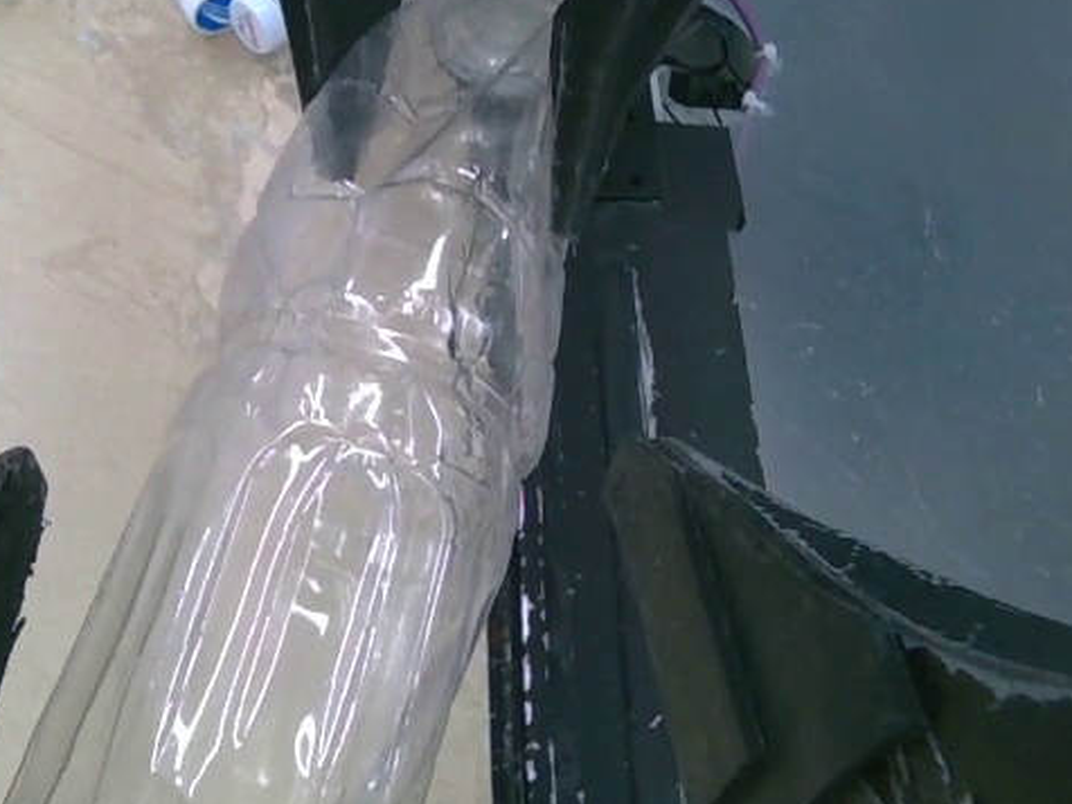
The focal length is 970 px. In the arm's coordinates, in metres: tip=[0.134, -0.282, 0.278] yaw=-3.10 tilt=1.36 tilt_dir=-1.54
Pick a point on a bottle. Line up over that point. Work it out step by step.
Bottle: pixel (374, 363)
Where the gripper would land: (345, 460)
Gap right in the picture ≈ 0.004 m
Gap up in the picture ≈ 0.007 m
Picture right, in the arm's axes = (cos(yaw), sin(yaw)) = (cos(-3.10), sin(-3.10)) = (-0.999, -0.042)
Picture up, in the arm's axes = (-sin(yaw), cos(yaw)) = (0.042, -0.999)
Move = gap right * picture right + gap up * picture up = 0.004 * (-0.999, -0.042) + 0.007 * (0.042, -0.999) = (-0.004, -0.007) m
Target = tip + move = (0.134, -0.282) + (-0.004, -0.007) = (0.130, -0.289) m
Distance to move = sqrt((-0.004)^2 + (-0.007)^2) = 0.008 m
Lined up to begin with (within 0.02 m)? 0.008 < 0.02, so yes
